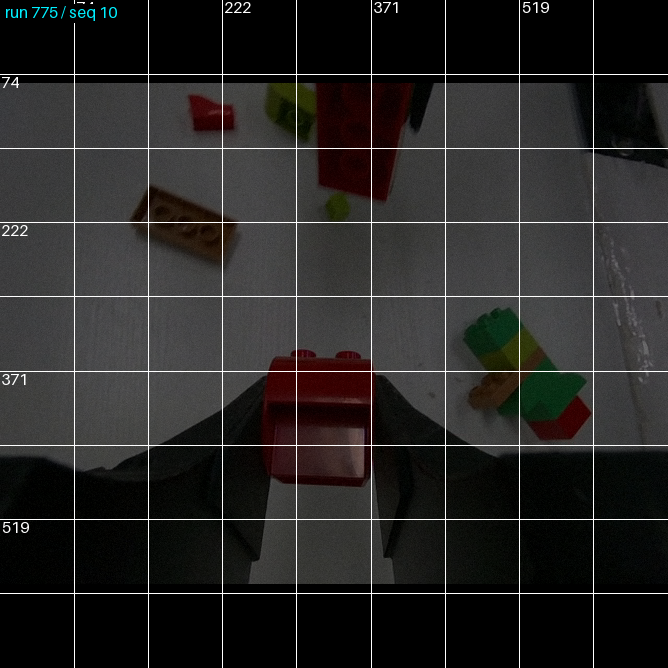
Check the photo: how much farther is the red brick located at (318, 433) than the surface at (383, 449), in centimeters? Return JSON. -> {"estimate_cm": 2.3}
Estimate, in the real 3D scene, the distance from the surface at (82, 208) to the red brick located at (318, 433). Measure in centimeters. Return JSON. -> {"estimate_cm": 25.5}
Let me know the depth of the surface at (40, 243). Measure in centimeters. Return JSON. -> {"estimate_cm": 26.0}
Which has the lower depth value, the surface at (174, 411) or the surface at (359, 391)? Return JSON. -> {"estimate": "surface at (359, 391)"}
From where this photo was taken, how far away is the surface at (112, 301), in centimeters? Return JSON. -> {"estimate_cm": 26.5}
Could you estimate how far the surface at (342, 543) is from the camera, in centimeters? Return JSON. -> {"estimate_cm": 26.9}
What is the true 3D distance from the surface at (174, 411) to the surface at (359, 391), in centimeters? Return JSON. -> {"estimate_cm": 18.1}
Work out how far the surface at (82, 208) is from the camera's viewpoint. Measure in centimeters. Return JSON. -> {"estimate_cm": 27.3}
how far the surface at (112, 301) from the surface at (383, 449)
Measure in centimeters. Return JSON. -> {"estimate_cm": 23.7}
